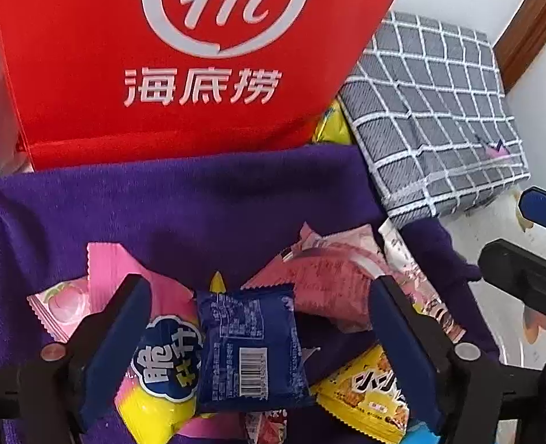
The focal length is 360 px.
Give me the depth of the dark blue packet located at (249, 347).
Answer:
14.3 centimetres
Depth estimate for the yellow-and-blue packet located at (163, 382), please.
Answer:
13.7 centimetres
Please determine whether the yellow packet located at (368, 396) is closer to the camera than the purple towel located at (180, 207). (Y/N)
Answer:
Y
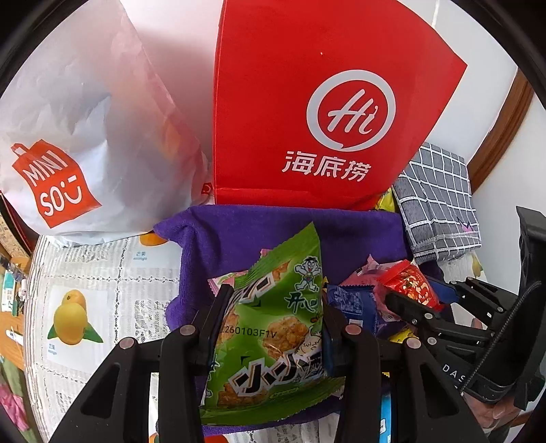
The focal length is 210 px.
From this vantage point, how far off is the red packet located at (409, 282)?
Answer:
15.5 centimetres
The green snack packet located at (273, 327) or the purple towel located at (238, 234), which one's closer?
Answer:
the green snack packet
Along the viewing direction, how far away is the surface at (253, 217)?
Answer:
22.1 centimetres
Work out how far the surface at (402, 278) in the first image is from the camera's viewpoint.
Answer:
23.9 centimetres
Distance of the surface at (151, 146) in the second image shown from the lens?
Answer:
13.8 centimetres
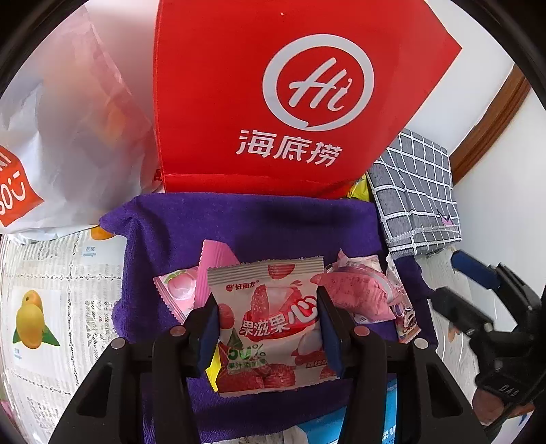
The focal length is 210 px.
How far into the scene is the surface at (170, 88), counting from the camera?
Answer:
9.7 centimetres
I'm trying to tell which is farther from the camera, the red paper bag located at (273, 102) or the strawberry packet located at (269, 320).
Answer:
the red paper bag
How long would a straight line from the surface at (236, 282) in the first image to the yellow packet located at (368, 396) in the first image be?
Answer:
11.3 centimetres
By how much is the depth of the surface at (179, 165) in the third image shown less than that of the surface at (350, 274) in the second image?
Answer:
7.2 centimetres
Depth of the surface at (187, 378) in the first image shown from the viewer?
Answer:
14.1 centimetres
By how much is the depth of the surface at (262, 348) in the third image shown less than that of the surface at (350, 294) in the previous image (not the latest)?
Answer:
5.1 centimetres
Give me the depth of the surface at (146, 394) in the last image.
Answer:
10.3 centimetres
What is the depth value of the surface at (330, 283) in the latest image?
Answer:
19.2 centimetres
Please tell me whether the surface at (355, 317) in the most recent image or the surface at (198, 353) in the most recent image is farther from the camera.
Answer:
the surface at (355, 317) in the most recent image
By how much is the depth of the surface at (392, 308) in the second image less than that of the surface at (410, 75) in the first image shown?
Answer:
19.1 centimetres
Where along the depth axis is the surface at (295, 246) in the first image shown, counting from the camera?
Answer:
25.2 centimetres
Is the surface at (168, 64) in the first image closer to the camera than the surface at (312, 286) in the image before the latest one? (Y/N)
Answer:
N
